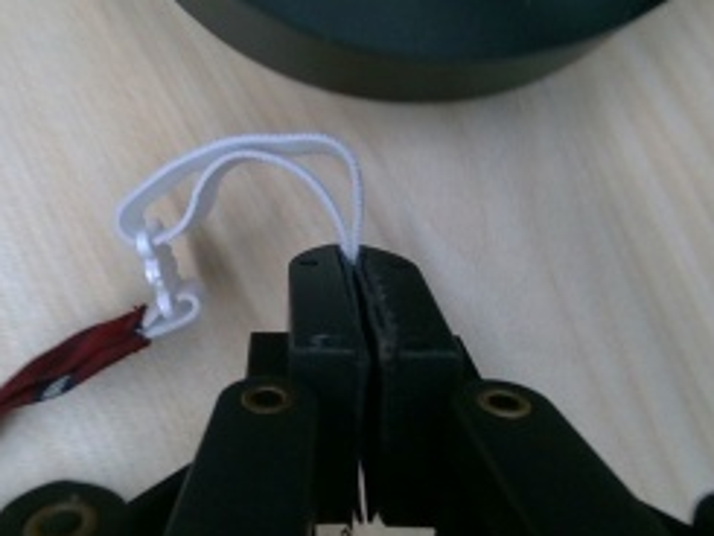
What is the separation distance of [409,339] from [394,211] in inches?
3.05

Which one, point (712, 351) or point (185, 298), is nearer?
point (185, 298)

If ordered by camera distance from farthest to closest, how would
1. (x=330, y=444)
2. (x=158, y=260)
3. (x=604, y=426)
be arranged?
1. (x=604, y=426)
2. (x=158, y=260)
3. (x=330, y=444)

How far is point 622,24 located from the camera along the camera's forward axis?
14.7cm

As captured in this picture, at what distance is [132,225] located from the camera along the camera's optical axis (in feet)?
0.453

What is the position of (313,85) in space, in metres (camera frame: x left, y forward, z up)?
(0.011, 0.149, 0.043)

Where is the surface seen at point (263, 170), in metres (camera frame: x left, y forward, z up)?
(0.022, 0.146, 0.023)

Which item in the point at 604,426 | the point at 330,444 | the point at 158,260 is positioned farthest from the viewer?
the point at 604,426

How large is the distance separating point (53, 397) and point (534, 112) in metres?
0.130

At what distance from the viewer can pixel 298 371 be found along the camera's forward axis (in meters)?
0.077

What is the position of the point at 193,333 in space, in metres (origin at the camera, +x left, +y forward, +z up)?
(0.038, 0.143, -0.015)

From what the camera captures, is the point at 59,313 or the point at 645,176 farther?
the point at 645,176

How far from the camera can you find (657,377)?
162mm

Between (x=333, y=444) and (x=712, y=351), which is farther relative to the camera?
(x=712, y=351)

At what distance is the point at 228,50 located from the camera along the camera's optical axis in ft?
0.479

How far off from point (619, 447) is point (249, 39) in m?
0.129

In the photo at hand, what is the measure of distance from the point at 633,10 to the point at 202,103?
0.106 m

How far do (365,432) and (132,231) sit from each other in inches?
3.16

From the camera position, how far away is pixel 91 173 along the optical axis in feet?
0.459

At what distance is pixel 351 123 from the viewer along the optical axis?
0.151 meters

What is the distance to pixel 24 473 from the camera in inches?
5.34

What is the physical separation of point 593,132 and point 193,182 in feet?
0.319

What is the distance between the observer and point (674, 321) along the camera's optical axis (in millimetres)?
163
